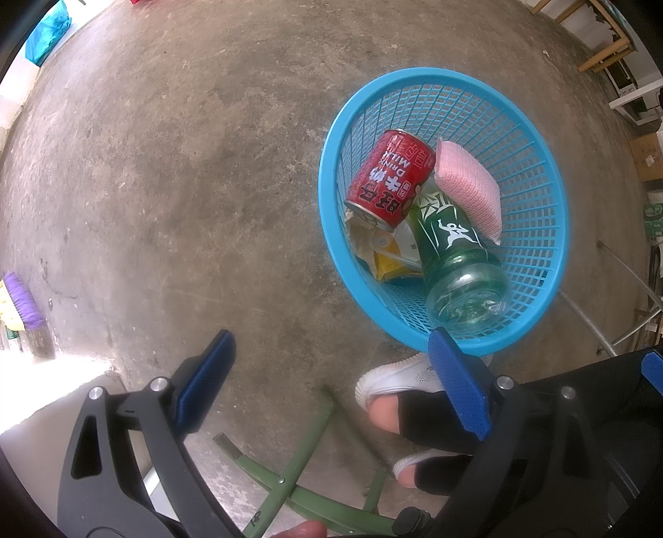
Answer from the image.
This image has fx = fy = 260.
Where in the image can you see the concrete floor? <165, 186>
